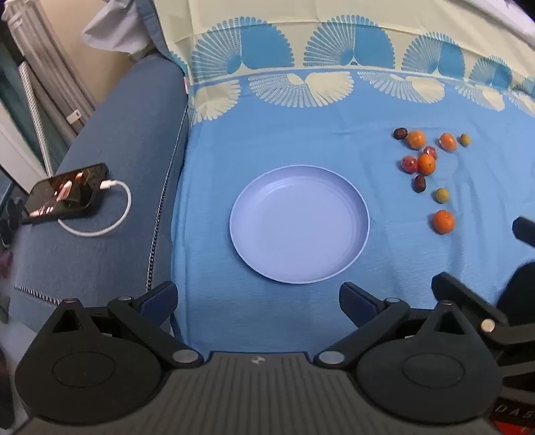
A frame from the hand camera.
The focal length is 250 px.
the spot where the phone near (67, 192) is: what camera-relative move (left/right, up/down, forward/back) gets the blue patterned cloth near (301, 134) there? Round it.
left: 0.33 m, down: 0.14 m and back: 0.23 m
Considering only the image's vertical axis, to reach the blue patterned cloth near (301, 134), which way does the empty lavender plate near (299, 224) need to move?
up
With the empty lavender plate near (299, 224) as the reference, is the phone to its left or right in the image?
left
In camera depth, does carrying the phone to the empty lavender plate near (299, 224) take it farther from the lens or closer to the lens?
farther
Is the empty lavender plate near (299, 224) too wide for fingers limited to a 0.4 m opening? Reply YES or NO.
NO
